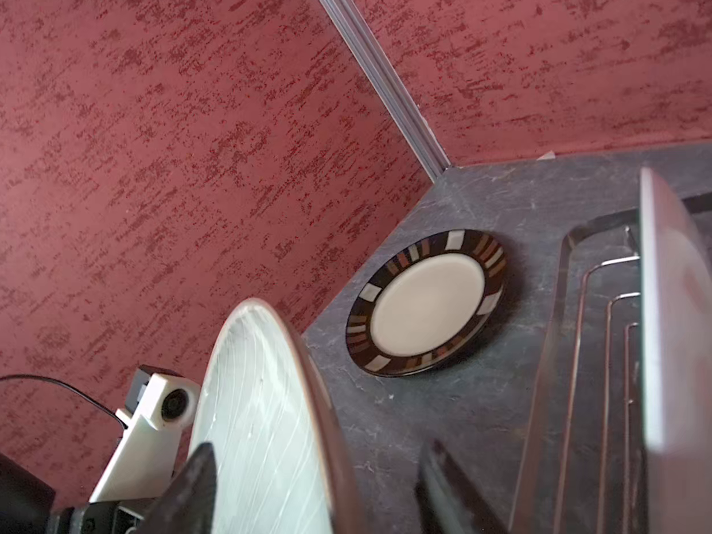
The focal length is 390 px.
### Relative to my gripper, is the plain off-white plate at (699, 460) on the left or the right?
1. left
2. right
2.

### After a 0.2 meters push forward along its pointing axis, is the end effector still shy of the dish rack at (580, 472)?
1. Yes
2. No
2.

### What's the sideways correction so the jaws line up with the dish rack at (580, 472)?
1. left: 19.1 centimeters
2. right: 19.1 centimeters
2.

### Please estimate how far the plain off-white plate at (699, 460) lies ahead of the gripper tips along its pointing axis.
0.6 centimeters

